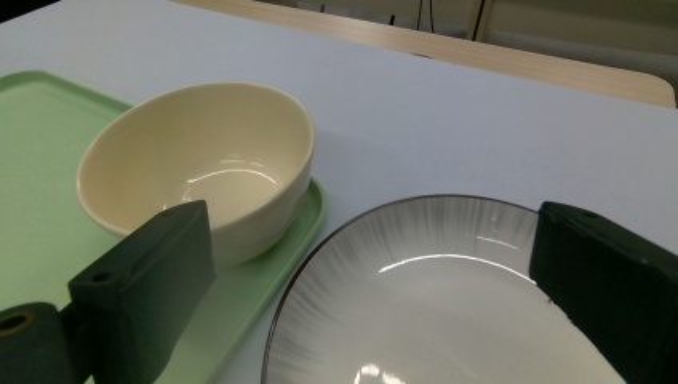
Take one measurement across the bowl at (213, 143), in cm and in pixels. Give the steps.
Actual span ≈ 12.1 cm
Opposite edges: (103, 131), (304, 196)
Span in the image = √((304 - 103)² + (196 - 131)²) = 211 px
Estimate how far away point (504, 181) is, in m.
0.24
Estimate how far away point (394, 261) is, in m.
0.19
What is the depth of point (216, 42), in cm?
40.2
